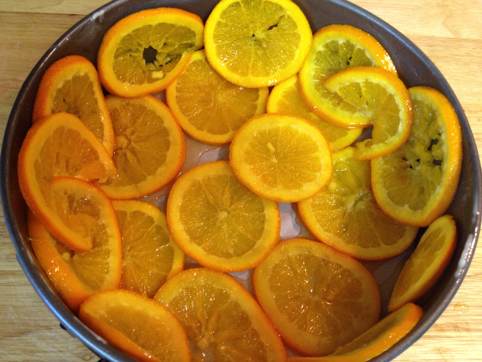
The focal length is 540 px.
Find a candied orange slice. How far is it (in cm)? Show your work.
Position in the image: (315, 296)
Opposite edges: (259, 264), (370, 327)
Apparent span = sqrt((370 - 259)^2 + (327 - 264)^2) = 128 px
Real span: about 7.0 cm
Distance = focal length * real span / apparent span = 540 * 7.0 / 128 = 29.5 cm
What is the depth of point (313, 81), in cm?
31.5
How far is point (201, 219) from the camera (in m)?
0.301
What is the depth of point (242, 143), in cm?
29.8
